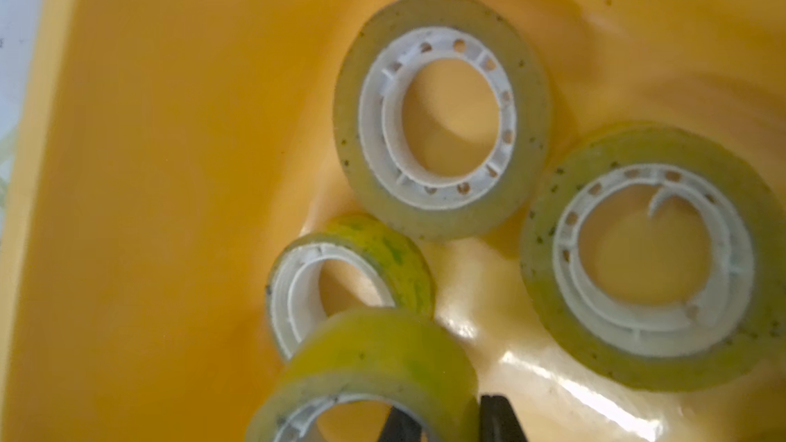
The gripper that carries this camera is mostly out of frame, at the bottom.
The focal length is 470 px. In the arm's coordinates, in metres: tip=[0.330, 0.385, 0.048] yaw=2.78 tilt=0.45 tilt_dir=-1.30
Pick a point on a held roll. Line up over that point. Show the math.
Held roll: pixel (361, 363)
Going straight down, the gripper lands at: (447, 426)
Error right in the picture ~ -0.011 m
Error up in the picture ~ 0.018 m
Picture right, in the arm's axes = (cos(yaw), sin(yaw)) = (cos(2.78), sin(2.78)) = (-0.935, 0.354)
Picture up, in the arm's axes = (-sin(yaw), cos(yaw)) = (-0.354, -0.935)
Move = error right * picture right + error up * picture up = -0.011 * (-0.935, 0.354) + 0.018 * (-0.354, -0.935) = (0.004, -0.021) m
Goal = tip + move = (0.330, 0.385) + (0.004, -0.021) = (0.334, 0.364) m
Length of the move = sqrt(0.004**2 + (-0.021)**2) = 0.021 m
Lined up to begin with (within 0.02 m)? 0.021 >= 0.02, so no
